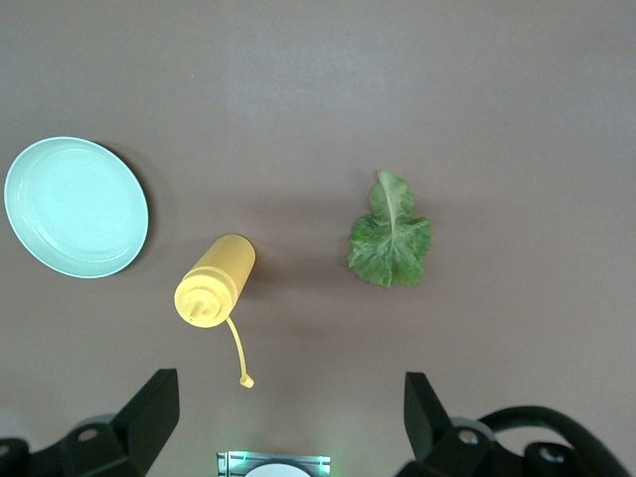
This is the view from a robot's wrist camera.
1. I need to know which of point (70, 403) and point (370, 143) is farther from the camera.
Point (70, 403)
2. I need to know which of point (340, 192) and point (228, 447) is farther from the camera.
Point (228, 447)
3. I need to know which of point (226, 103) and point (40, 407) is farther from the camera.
Point (40, 407)
